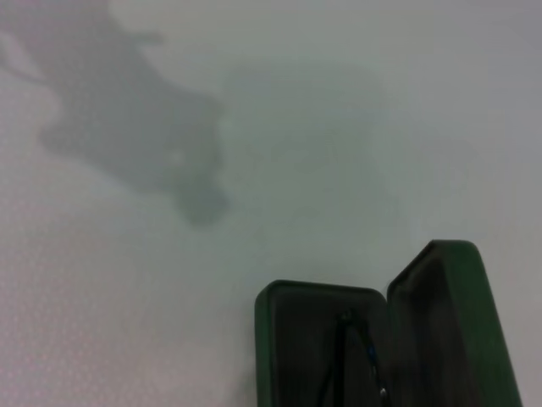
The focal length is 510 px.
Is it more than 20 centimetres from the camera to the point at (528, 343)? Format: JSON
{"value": true}

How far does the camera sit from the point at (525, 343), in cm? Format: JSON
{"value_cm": 30.9}

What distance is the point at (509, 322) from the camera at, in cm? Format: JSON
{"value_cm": 30.8}

